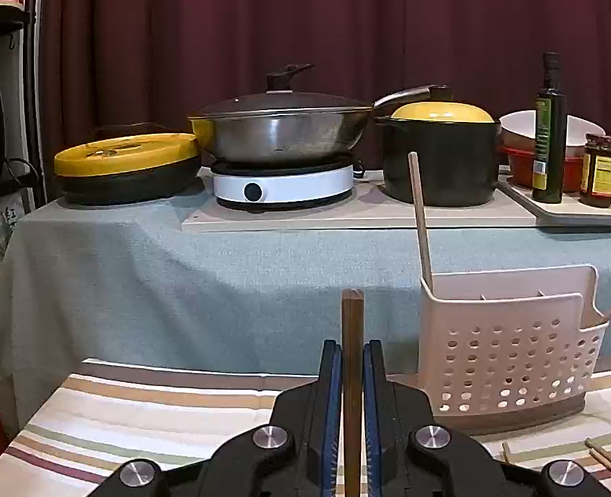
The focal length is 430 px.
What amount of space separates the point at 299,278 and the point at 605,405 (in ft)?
1.395

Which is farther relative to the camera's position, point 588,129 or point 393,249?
point 588,129

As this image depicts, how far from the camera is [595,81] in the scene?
0.880 meters

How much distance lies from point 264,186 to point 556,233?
0.471m

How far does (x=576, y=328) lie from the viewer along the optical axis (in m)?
0.325

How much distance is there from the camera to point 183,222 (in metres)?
0.673

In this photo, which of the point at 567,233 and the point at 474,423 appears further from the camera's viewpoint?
the point at 567,233

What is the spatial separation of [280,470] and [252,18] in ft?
3.706

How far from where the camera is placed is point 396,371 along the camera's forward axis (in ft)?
1.913

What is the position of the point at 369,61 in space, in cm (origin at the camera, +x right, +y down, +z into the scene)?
(15.9, -49.2, 103.7)

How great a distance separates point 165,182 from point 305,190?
25.2 centimetres

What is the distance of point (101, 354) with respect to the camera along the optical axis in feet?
2.086

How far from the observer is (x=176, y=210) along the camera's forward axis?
70.4cm

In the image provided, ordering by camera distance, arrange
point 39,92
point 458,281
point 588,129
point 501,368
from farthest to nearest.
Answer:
point 39,92, point 588,129, point 458,281, point 501,368

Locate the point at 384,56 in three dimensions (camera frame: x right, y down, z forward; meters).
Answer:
(0.196, -0.498, 1.012)

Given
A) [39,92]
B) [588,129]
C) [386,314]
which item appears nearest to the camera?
[386,314]

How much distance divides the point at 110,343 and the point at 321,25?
33.86 inches

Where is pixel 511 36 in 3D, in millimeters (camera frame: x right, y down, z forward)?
(514, -550, 903)

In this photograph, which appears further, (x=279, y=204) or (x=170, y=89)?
(x=170, y=89)

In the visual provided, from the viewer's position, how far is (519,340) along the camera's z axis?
12.95 inches

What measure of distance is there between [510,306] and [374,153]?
2.294ft

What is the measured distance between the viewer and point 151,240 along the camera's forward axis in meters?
0.616

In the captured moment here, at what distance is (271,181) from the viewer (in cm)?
65.7
